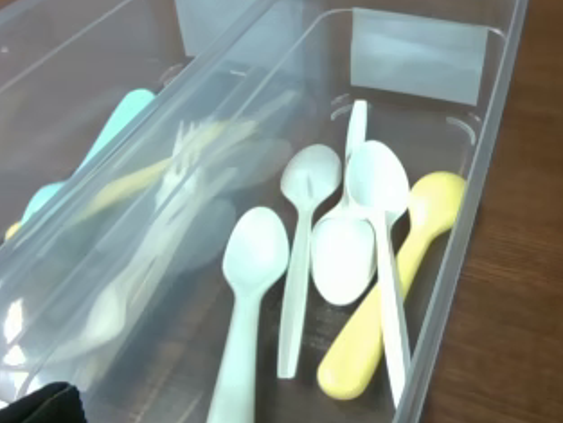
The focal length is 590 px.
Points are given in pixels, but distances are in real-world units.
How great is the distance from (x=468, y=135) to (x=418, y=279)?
12.8 cm

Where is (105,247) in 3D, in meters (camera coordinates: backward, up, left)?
(-0.300, -0.017, 0.084)

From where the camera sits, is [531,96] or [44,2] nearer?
[44,2]

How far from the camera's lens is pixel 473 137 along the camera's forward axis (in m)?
0.369

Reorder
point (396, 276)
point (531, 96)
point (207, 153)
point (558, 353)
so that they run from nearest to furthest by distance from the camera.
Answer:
point (558, 353) < point (396, 276) < point (207, 153) < point (531, 96)

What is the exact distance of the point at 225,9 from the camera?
0.421m

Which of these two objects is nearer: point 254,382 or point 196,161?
point 254,382

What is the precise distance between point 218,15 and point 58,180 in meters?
0.158

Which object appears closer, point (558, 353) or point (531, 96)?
point (558, 353)

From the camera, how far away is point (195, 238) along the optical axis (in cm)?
33.0

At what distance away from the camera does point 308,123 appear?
39.8 cm

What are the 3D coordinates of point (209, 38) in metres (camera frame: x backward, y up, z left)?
(-0.445, 0.129, 0.051)

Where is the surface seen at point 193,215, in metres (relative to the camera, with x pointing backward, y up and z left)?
(-0.341, -0.002, 0.048)

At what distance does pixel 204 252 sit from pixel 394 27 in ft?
0.613

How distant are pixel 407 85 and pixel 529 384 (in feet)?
0.721

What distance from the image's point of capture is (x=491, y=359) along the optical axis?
0.839ft

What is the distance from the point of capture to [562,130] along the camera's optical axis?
367mm

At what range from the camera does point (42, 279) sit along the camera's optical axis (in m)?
0.258

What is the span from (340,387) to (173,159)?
0.161 m

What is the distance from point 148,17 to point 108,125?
86 millimetres

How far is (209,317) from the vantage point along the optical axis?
11.52 inches

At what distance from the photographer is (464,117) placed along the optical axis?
382 millimetres

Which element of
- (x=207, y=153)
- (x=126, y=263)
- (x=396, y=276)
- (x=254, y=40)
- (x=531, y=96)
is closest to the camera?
(x=396, y=276)
